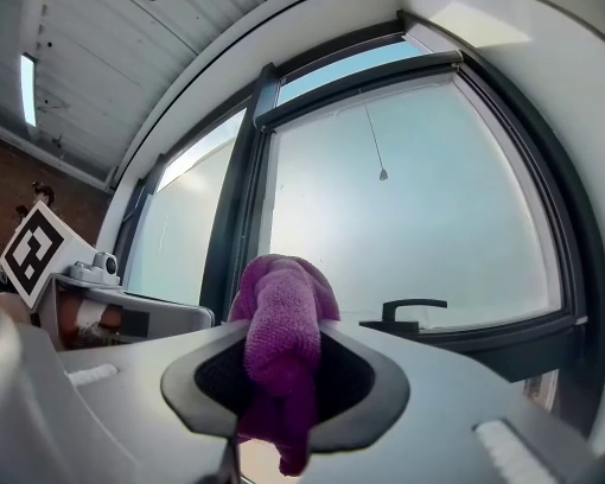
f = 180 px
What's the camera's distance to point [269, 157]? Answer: From the lens, point [269, 157] is about 66.1 cm away.
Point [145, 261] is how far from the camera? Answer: The photo places point [145, 261] at a depth of 108.6 cm.
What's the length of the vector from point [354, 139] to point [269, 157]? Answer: Point [354, 139] and point [269, 157] sit about 32.7 cm from each other.
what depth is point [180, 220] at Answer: The distance between the camera and point [180, 220] comes out to 91.4 cm.
